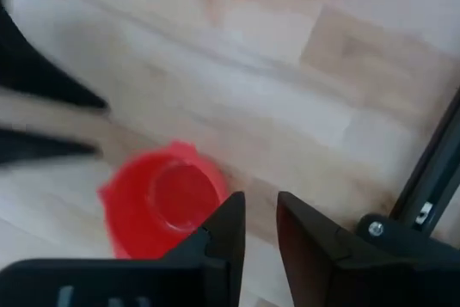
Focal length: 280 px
**Question:** how far is the hand from the red cup located at 164,193 at the finger tips
I need it in centimetres.
**Answer:** Approximately 11.9 centimeters.

